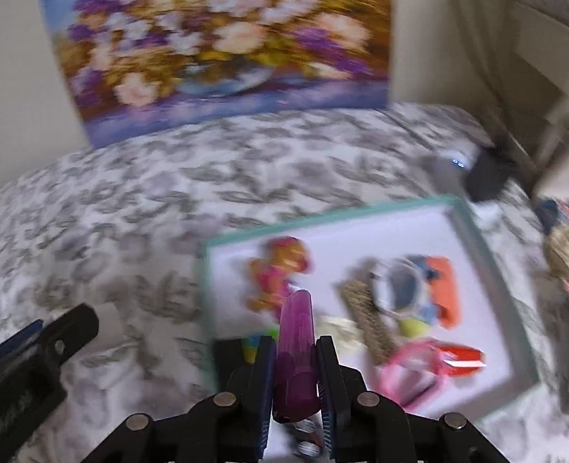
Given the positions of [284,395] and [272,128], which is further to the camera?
[272,128]

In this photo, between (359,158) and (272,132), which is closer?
(359,158)

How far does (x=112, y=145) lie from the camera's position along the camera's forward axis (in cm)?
49.5

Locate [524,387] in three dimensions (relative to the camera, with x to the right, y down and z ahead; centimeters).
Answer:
(24.2, 14.5, 17.9)

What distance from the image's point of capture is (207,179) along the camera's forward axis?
383 millimetres

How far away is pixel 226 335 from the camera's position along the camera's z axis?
255 millimetres

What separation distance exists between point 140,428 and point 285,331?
2.88 inches

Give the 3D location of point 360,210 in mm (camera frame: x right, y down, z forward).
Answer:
(79, -23, 294)

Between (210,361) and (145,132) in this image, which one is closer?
(210,361)

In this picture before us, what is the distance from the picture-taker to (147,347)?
0.255m

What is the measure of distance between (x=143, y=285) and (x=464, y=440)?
326 millimetres

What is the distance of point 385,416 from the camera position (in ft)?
0.202

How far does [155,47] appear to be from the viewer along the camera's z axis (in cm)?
37.6

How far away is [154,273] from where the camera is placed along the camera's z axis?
0.306 meters

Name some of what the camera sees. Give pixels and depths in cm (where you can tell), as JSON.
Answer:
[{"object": "pink band", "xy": [412, 371]}, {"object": "small watch-like toy", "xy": [407, 290], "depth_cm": 24.5}, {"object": "bedspread", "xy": [137, 202], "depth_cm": 37.8}, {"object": "tray", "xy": [477, 238], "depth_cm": 26.8}, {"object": "purple clip", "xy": [296, 351], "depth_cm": 10.6}]

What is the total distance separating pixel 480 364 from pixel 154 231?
391 millimetres

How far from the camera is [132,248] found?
0.331 m

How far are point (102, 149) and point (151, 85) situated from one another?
18.1 centimetres
